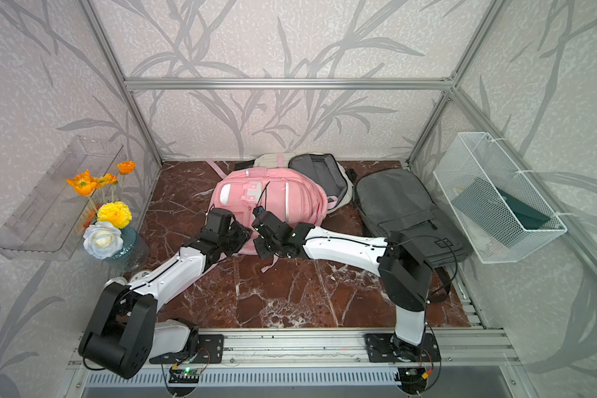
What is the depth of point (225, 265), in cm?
91.4
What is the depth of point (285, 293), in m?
0.86
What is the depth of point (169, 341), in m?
0.57
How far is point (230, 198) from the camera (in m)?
1.02
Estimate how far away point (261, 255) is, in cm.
76.6
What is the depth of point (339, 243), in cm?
56.1
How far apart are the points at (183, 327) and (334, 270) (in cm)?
50.3
